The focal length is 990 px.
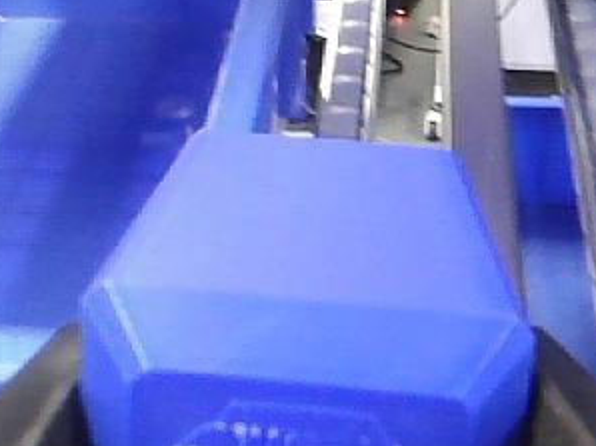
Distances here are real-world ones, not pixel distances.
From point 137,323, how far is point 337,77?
608mm

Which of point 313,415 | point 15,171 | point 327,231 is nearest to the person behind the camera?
point 313,415

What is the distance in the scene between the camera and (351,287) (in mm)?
94

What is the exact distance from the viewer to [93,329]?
3.63 inches

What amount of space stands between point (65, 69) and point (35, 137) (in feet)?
0.25

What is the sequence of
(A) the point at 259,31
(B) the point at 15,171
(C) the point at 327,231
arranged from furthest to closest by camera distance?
(B) the point at 15,171
(A) the point at 259,31
(C) the point at 327,231

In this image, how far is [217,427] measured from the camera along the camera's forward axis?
86mm

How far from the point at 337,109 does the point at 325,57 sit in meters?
0.06

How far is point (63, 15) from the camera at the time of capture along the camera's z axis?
73.1cm

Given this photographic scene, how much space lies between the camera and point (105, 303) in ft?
0.30

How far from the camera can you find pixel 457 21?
2.224ft

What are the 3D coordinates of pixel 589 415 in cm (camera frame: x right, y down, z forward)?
(2.6, 1.7, 9.1)

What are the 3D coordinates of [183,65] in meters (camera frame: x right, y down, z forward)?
(-0.080, -0.110, 0.682)

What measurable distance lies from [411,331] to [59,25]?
68.5 cm

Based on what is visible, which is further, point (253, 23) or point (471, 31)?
point (471, 31)

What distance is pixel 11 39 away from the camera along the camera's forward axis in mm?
719

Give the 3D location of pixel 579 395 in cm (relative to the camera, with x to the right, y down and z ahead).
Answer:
(2.7, 1.6, 9.5)

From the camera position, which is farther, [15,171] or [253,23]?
[15,171]

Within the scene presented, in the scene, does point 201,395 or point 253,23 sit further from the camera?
point 253,23

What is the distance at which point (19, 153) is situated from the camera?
0.62m

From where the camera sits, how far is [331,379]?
0.272ft

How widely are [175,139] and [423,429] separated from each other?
1.798 feet
